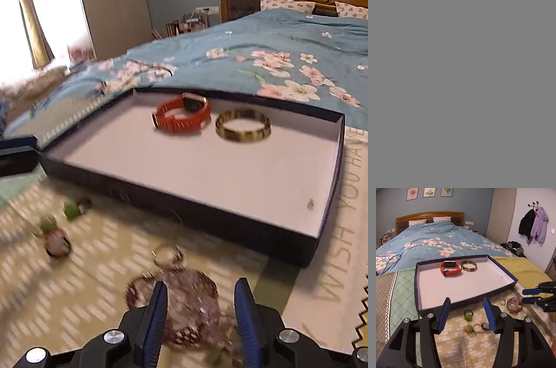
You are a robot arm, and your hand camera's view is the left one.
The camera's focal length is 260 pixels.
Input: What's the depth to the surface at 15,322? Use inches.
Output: It's about 5.8 inches away.
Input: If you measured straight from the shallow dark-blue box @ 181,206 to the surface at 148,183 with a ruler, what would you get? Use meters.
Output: Roughly 0.070 meters in a straight line.
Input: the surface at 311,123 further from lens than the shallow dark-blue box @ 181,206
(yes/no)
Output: Yes.
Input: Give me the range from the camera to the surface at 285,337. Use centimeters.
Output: Roughly 6.7 centimeters from the viewpoint.
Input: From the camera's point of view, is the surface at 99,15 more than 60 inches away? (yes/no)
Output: Yes.
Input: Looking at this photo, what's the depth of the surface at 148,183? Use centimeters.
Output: It's roughly 24.0 centimeters from the lens.
